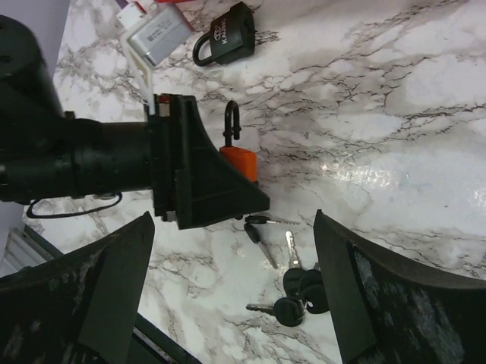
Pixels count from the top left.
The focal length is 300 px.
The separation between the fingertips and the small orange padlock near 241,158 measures 11.7cm.
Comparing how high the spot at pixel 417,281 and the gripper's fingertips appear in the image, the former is lower.
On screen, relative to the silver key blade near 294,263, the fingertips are higher.
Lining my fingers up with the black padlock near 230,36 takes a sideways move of 0.8cm to the left.
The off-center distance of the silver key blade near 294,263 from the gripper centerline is 5.4cm to the right.
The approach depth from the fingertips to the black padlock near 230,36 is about 25.7cm.
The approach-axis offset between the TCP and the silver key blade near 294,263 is 4.5cm.
